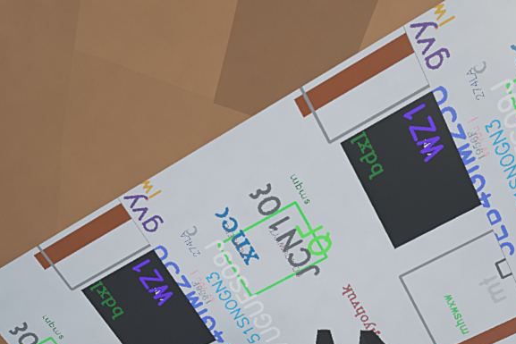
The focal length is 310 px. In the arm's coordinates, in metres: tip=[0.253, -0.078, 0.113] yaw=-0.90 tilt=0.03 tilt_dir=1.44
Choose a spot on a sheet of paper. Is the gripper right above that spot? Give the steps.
Sheet of paper: pixel (337, 239)
Where the gripper would land: (329, 287)
Gap right in the image ≈ 0.001 m
Gap up in the image ≈ 0.024 m
Image right, in the arm's axes = (cos(yaw), sin(yaw)) = (cos(-0.90), sin(-0.90)) = (0.622, -0.783)
Image up, in the arm's axes = (-sin(yaw), cos(yaw)) = (0.783, 0.622)
Move = gap right × image right + gap up × image up = 0.001 × (0.622, -0.783) + 0.024 × (0.783, 0.622) = (0.019, 0.014) m
New position = tip + move = (0.253, -0.078) + (0.019, 0.014) = (0.272, -0.064) m
Distance to move = √(0.019² + 0.014²) = 0.024 m
Lined up (within 0.02 m)? 0.024 ≥ 0.02, so no
